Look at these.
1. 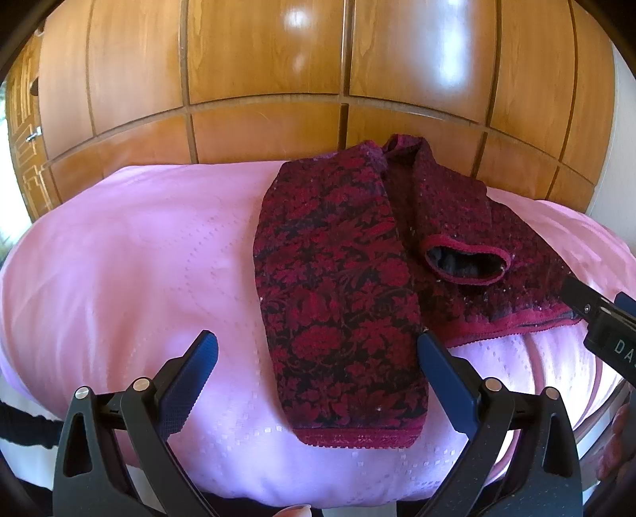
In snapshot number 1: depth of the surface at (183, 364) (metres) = 0.081
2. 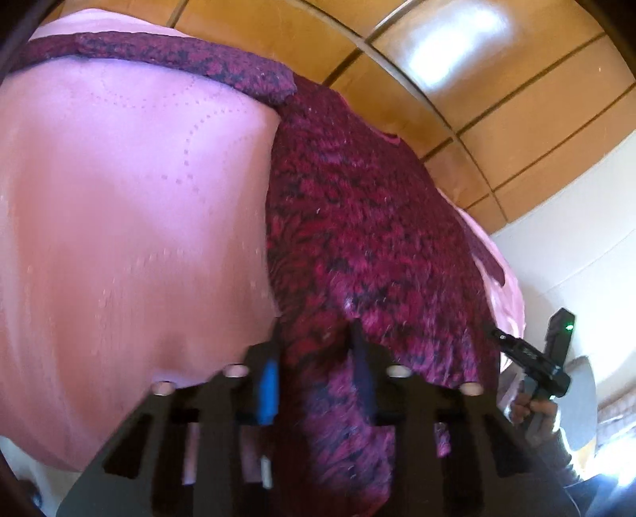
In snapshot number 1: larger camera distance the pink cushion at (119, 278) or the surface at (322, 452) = pink cushion at (119, 278)
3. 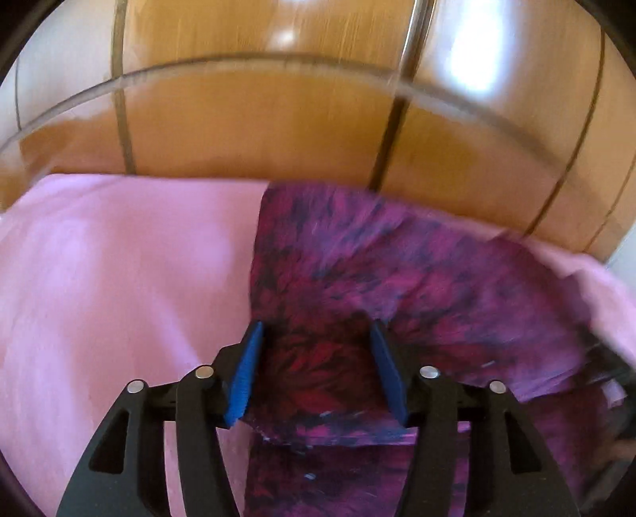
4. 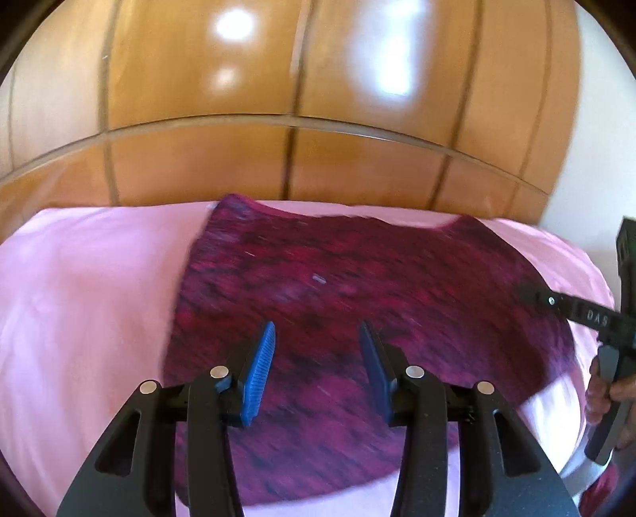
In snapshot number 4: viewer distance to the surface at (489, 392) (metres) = 0.059
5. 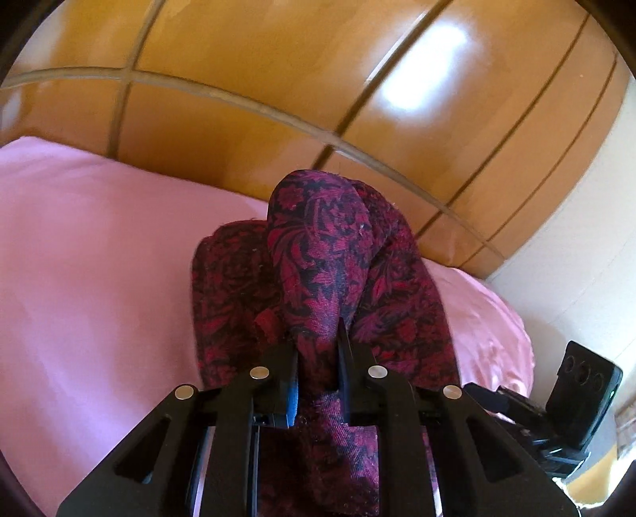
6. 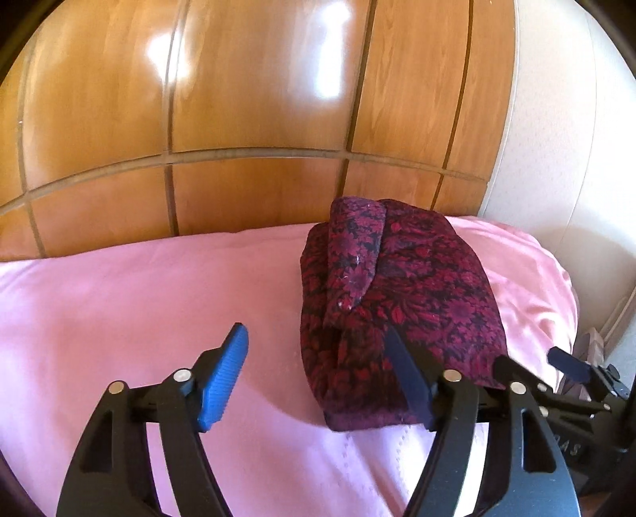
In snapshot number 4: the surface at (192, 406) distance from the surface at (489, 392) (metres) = 0.095
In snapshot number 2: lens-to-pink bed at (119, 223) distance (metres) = 0.092
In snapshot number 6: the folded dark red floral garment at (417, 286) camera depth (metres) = 0.182
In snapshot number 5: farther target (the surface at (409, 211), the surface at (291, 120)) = surface at (409, 211)
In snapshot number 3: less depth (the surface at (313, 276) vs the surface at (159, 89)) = surface at (313, 276)
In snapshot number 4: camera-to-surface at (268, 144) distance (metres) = 0.422
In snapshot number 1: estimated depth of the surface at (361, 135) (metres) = 0.565
